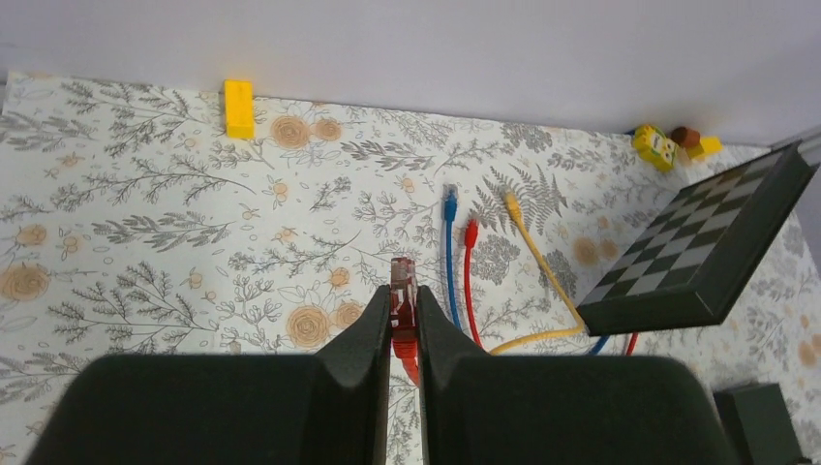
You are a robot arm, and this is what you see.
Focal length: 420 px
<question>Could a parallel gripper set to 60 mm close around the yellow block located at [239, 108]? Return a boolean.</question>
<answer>True</answer>
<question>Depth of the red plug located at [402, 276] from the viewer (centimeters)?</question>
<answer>Seen from the camera, the red plug located at [402, 276] lies at a depth of 13.7 cm.</answer>
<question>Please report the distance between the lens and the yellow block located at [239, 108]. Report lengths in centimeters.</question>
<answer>The yellow block located at [239, 108] sits 40.3 cm from the camera.</answer>
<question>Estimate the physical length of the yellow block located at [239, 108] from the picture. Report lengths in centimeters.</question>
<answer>The estimated length of the yellow block located at [239, 108] is 5.7 cm.</answer>
